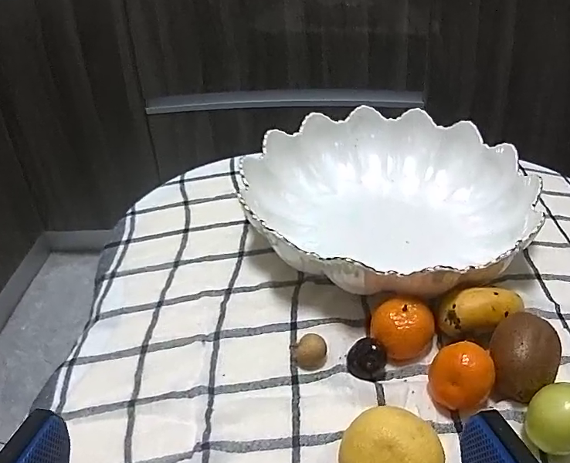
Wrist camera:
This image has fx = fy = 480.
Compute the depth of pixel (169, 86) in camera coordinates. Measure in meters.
about 0.967 m
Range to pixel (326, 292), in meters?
about 0.404 m
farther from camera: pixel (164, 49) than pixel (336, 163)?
yes
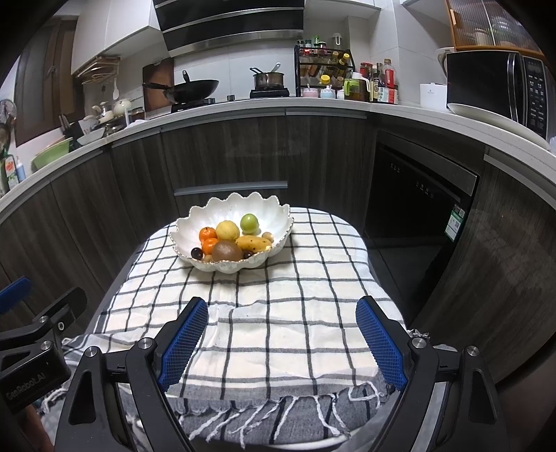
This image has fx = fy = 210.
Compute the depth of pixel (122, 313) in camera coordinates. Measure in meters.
about 0.336 m
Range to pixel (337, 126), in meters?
about 0.828 m
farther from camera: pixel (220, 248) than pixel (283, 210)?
no
